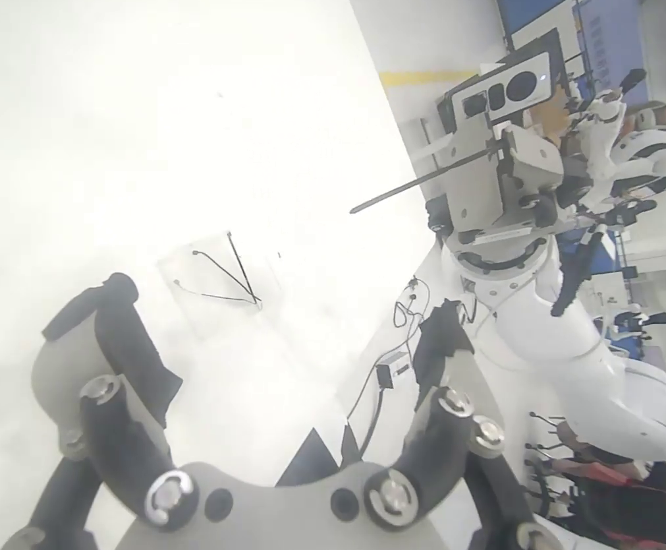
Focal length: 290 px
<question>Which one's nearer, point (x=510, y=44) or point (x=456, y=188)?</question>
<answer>Point (x=456, y=188).</answer>
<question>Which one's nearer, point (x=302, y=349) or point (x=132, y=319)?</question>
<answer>Point (x=132, y=319).</answer>
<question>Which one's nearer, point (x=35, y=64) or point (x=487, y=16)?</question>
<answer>Point (x=35, y=64).</answer>
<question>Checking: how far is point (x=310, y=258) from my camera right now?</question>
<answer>About 17.2 inches.</answer>
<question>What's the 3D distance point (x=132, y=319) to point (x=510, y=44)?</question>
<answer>About 268.4 inches.</answer>
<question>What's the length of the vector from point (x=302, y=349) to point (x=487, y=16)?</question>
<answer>About 260.1 inches.</answer>
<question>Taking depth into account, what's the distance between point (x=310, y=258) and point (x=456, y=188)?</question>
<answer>About 10.7 inches.</answer>
